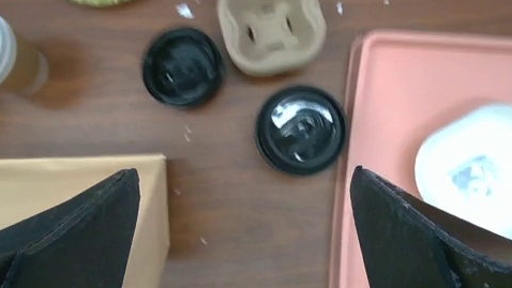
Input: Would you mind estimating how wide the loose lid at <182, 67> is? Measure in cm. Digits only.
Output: 9.3
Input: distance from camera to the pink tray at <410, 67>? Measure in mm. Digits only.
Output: 480
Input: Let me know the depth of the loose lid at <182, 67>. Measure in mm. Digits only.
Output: 474
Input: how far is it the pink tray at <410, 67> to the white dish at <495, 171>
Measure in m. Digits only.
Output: 0.143
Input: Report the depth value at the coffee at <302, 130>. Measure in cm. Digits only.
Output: 39.3
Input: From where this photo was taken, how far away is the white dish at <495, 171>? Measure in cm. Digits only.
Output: 44.6
